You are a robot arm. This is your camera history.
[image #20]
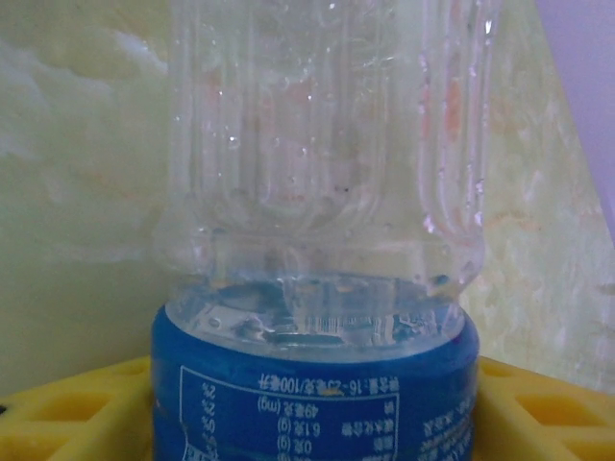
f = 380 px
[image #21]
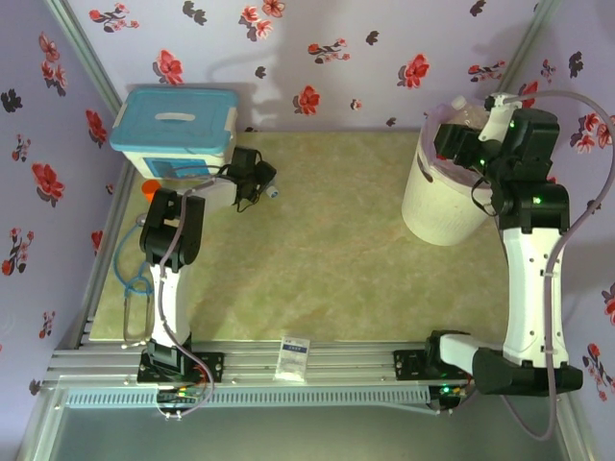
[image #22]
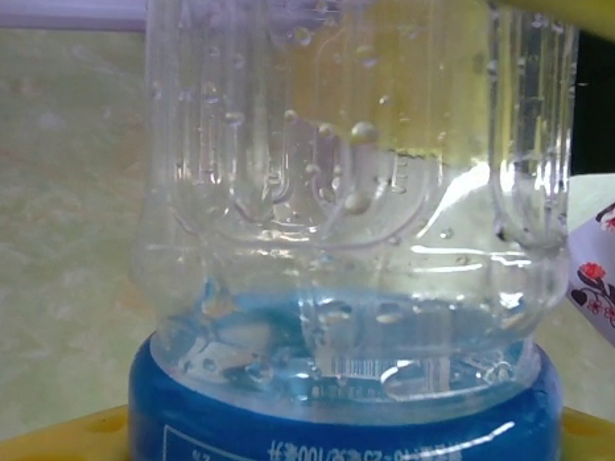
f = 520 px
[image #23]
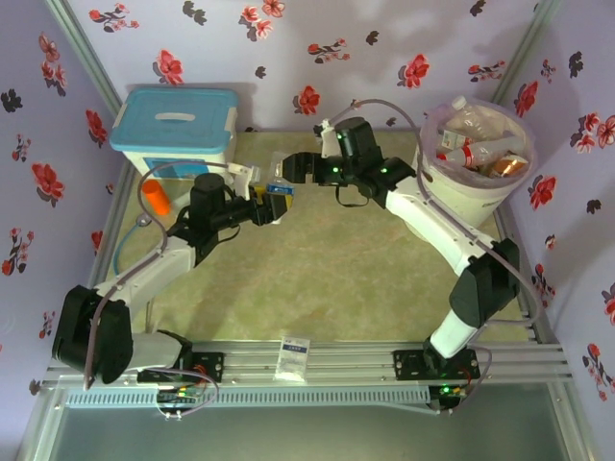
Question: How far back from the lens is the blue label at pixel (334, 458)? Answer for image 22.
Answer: Around 5.4 cm.

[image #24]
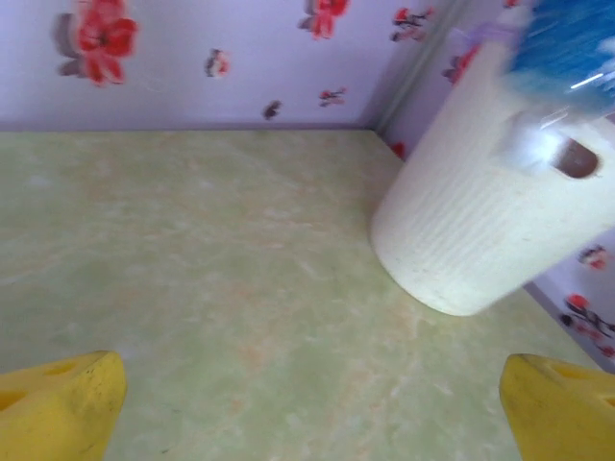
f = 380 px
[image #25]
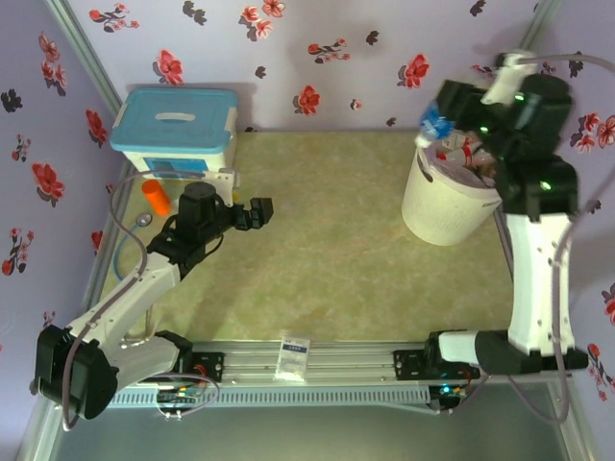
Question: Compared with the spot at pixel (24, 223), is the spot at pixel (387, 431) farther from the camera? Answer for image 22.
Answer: No.

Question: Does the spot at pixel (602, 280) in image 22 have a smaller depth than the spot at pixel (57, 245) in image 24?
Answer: No.

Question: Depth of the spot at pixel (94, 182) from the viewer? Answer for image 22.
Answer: Around 40.3 cm.

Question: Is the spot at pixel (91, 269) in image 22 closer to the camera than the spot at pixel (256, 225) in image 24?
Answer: Yes.

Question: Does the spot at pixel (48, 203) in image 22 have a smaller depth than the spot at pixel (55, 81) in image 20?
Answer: No.

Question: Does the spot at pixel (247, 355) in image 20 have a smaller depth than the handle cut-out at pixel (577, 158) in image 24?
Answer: Yes.

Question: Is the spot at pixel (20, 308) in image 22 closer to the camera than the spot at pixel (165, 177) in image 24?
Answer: Yes.

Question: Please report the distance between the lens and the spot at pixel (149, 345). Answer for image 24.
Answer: Around 33.6 cm.

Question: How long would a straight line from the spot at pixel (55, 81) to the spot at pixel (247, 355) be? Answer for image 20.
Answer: Around 6.7 cm.

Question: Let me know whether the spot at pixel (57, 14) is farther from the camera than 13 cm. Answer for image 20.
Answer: No.

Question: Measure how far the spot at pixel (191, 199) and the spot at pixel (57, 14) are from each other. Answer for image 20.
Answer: Around 4.6 cm.

